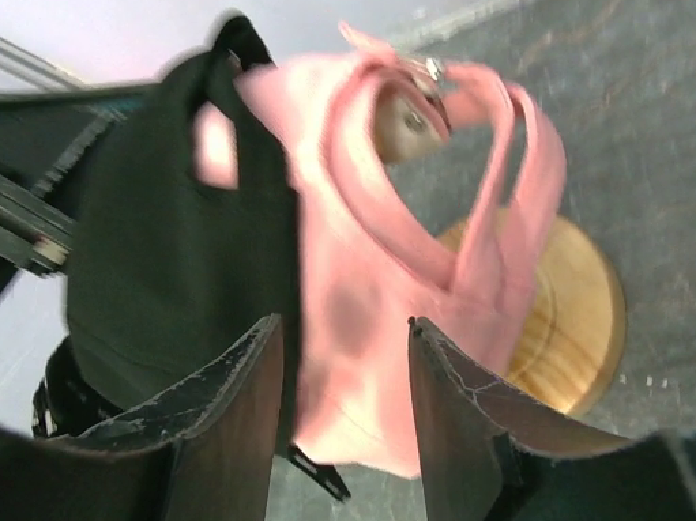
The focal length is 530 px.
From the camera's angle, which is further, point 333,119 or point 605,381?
point 605,381

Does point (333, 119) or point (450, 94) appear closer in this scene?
point (333, 119)

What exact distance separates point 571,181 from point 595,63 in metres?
0.088

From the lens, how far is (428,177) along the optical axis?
44.4cm

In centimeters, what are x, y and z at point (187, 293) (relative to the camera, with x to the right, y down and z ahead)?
(-5.0, 1.0, 16.6)

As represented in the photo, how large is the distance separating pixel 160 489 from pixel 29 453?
1.8 centimetres

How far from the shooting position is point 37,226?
0.196 meters

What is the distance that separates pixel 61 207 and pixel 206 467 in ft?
0.568

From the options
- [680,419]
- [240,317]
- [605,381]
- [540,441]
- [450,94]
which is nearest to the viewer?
[540,441]

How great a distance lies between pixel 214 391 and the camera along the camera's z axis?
92mm

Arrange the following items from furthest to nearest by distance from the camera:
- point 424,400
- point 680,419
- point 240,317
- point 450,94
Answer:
point 680,419, point 450,94, point 240,317, point 424,400

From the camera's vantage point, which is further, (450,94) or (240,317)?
(450,94)

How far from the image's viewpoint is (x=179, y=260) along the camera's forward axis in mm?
168

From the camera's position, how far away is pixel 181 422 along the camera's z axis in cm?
7.8

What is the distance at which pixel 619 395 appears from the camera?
0.289m

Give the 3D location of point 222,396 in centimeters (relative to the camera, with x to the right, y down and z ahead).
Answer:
(-2.1, 2.3, 8.9)

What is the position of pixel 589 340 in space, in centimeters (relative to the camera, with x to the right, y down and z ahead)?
(12.8, 4.3, 28.0)

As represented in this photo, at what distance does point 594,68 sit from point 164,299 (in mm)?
333

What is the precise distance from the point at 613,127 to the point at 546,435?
0.327 m

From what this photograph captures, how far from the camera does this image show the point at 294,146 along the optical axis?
0.554 feet

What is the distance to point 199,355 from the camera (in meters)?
0.167

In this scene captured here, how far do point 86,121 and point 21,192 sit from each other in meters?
0.040

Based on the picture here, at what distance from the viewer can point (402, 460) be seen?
7.49 inches
